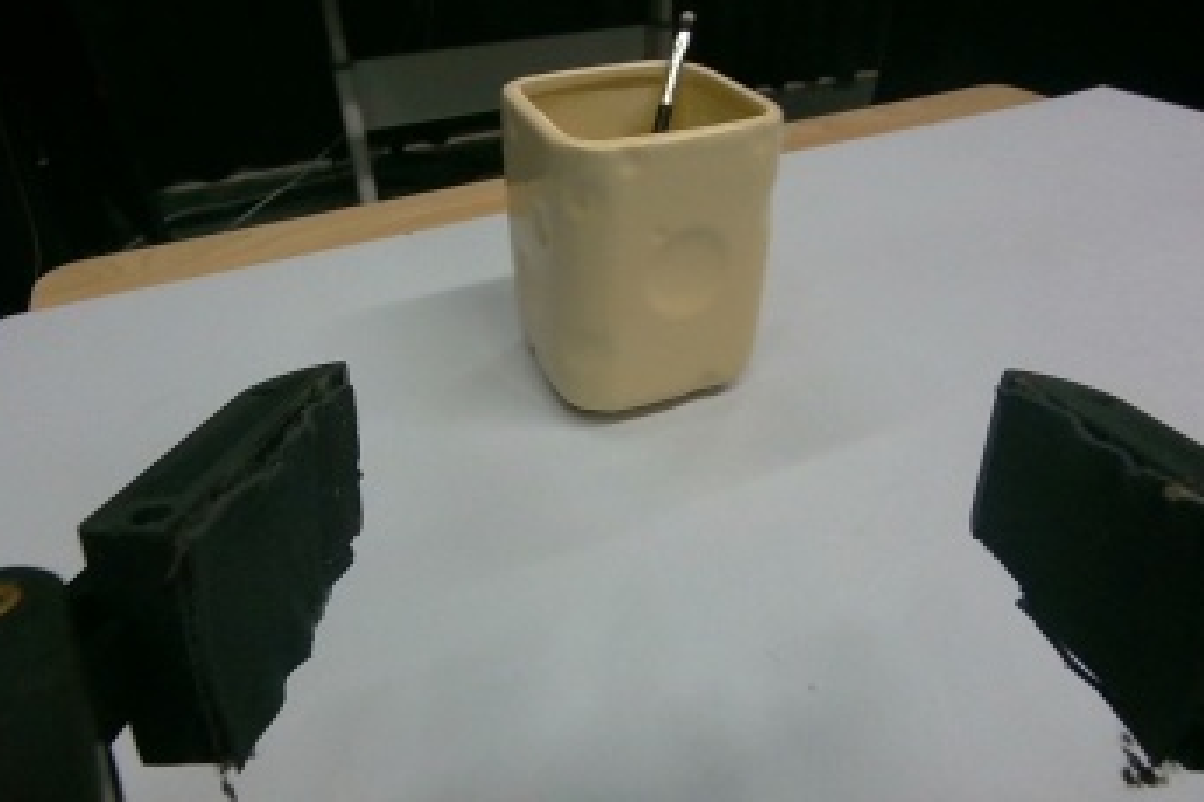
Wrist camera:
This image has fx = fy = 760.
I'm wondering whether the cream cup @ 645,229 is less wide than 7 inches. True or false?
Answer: True
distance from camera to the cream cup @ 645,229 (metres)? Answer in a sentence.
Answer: The camera is separated from the cream cup @ 645,229 by 0.247 metres.
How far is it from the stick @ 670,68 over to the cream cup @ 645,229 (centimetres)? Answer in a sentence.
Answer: The 3D distance between the stick @ 670,68 and the cream cup @ 645,229 comes to 8.9 centimetres.
